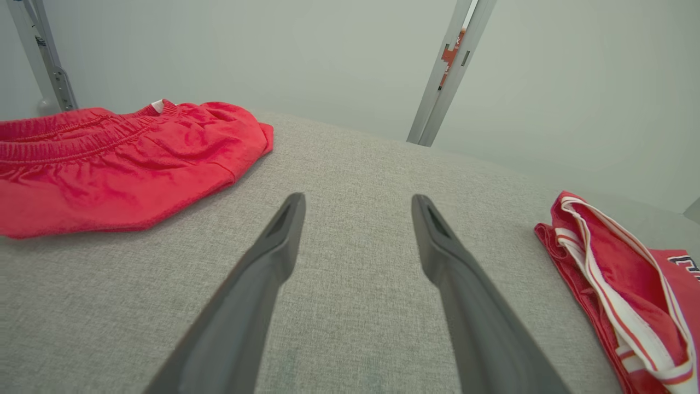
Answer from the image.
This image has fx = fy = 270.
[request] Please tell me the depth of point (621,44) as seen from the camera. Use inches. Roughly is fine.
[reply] 23 in
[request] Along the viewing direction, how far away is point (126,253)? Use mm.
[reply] 181 mm
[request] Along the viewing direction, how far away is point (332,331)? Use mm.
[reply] 170 mm
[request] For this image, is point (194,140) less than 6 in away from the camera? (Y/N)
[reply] N
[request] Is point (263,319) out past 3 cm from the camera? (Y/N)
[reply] Y
